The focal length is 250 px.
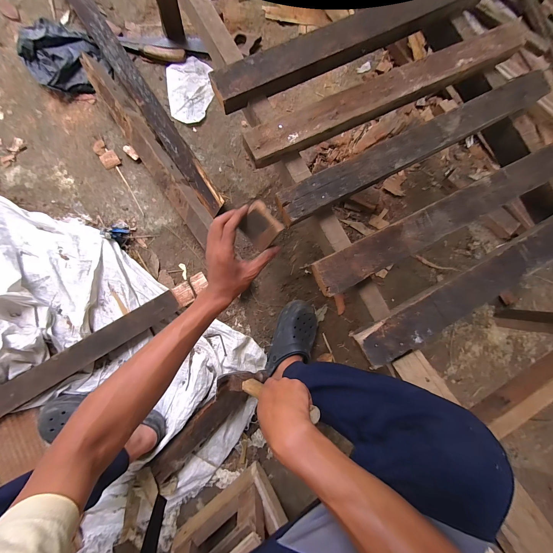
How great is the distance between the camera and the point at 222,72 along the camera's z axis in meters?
0.449

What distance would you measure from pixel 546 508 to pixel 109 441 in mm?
1271

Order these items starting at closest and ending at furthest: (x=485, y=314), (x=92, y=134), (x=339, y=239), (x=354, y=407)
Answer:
1. (x=354, y=407)
2. (x=339, y=239)
3. (x=92, y=134)
4. (x=485, y=314)

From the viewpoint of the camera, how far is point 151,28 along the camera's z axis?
0.773 metres

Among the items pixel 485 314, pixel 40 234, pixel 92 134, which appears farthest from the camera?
pixel 485 314

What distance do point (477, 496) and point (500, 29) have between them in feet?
2.624

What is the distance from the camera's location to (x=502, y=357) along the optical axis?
794 mm

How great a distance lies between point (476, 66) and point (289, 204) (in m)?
0.499

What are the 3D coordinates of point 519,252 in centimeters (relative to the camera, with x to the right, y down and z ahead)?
(45.2, -4.4, 45.6)

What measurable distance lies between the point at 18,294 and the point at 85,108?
0.560m

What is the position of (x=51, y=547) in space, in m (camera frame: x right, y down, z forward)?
(-0.178, 0.215, 0.195)

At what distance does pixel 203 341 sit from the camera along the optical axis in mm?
685

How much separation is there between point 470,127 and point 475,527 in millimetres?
619

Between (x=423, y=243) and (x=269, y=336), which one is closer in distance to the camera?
(x=423, y=243)

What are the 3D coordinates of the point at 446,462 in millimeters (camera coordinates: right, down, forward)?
(186, 203, 268)

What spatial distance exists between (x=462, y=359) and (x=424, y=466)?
665 mm

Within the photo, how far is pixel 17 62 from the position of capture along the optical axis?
0.714 metres

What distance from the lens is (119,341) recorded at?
623 mm

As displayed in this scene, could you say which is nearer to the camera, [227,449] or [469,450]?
[469,450]

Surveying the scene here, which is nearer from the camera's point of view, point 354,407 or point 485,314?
point 354,407

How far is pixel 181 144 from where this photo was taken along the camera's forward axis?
0.695m

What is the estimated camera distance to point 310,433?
0.966ft

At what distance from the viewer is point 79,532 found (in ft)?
1.990
